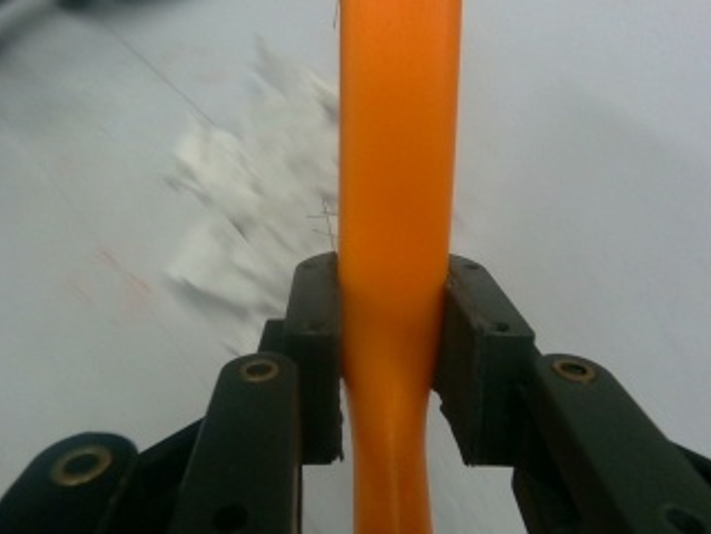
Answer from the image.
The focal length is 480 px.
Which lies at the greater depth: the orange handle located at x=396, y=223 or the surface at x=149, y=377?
the surface at x=149, y=377
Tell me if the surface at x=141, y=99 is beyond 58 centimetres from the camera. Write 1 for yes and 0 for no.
0
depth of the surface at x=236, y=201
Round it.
about 25 centimetres
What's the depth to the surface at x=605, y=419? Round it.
about 6 centimetres
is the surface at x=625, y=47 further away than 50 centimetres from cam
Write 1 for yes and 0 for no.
0
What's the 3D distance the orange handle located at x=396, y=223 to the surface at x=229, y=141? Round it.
about 21 centimetres
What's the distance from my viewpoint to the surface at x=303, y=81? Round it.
about 28 centimetres
